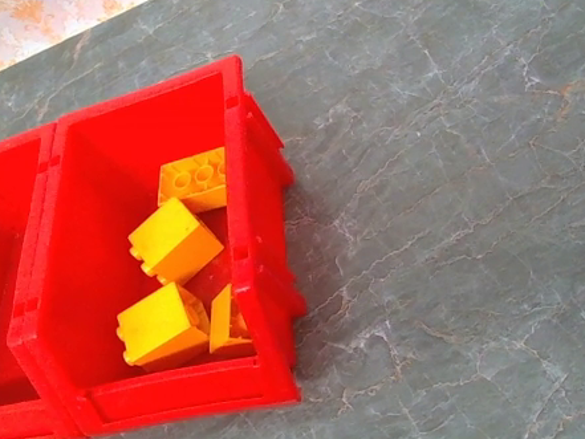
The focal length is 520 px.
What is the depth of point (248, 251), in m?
0.23
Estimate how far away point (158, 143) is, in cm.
32.2
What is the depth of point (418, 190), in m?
0.30
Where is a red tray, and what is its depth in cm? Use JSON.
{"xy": [96, 191], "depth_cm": 31.1}
